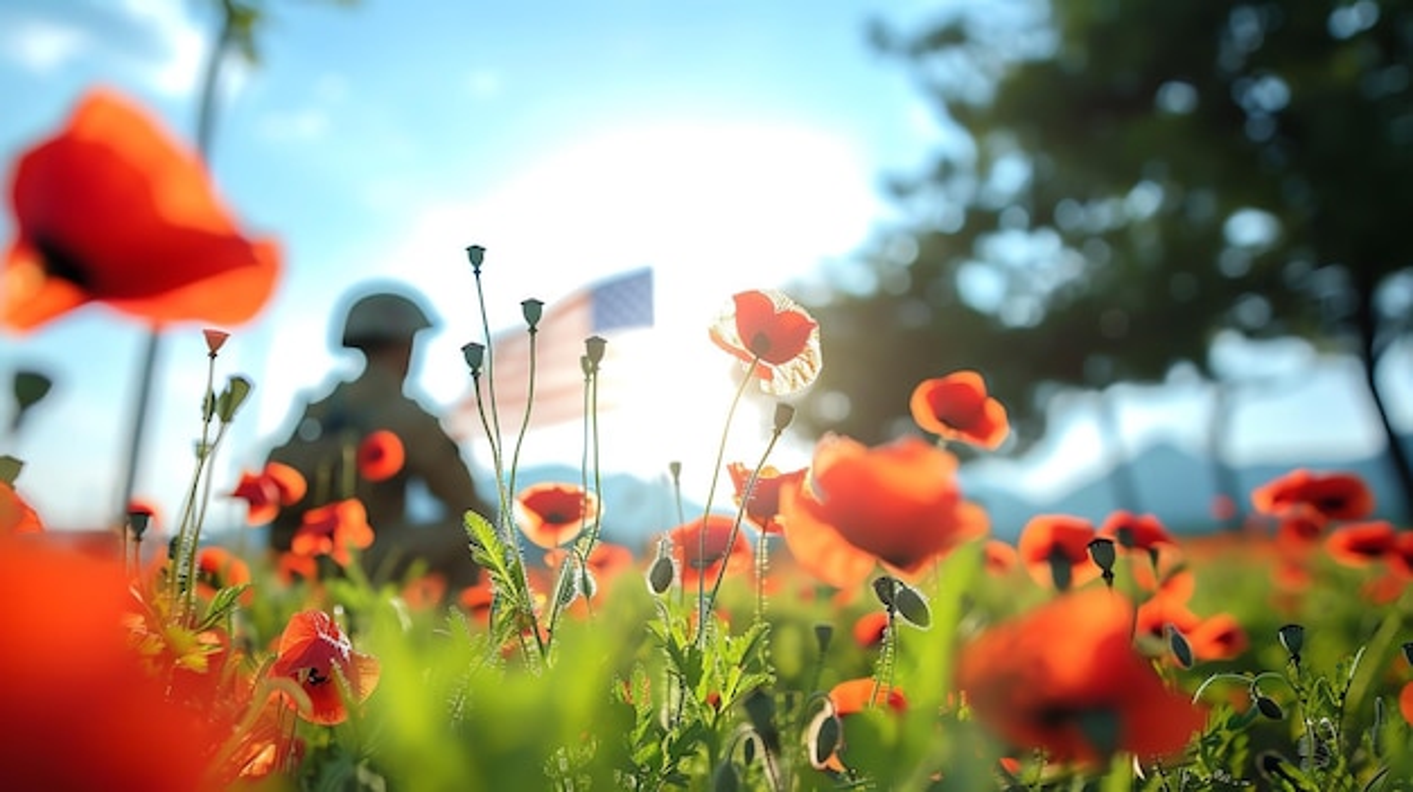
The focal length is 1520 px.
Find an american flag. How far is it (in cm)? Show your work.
Position in the image: (565, 355)
Edges: (463, 425), (651, 280)
Apparent size = √((651 − 463)² + (425 − 280)²) = 237 px
Physical size ≈ 76.7 cm
Distance = focal length × physical size ÷ apparent size = 1520 × 76.7 ÷ 237 = 491.9 cm
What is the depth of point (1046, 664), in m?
1.15
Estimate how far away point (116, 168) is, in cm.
113.4
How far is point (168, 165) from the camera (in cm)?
113.6
